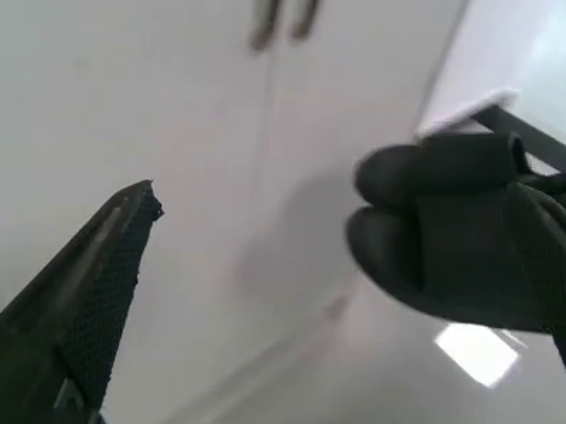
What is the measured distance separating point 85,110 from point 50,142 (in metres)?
0.02

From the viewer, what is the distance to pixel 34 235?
23.5cm

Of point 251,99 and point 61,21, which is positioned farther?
point 251,99

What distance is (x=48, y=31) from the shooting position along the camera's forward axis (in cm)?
19.9

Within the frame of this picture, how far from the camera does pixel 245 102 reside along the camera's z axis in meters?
0.30

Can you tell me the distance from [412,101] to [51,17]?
0.36 m

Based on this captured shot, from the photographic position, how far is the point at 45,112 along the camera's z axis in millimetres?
212

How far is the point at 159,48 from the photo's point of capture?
239 mm

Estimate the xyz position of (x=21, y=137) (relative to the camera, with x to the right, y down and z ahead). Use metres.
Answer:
(-0.118, -0.034, 0.210)

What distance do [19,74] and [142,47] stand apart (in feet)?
0.20

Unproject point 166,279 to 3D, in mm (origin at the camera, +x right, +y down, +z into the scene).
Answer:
(-81, 46, 321)

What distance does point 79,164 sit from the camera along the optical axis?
0.775 feet

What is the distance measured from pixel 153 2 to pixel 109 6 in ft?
0.07

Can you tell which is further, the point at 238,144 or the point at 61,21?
the point at 238,144

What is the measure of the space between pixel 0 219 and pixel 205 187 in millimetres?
122

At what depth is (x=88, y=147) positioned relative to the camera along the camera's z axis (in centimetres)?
23.5

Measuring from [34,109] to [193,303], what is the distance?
0.627ft

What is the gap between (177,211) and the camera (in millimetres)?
299

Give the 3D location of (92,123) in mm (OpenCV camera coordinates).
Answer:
(-95, -44, 231)

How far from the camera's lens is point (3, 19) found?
7.29 inches
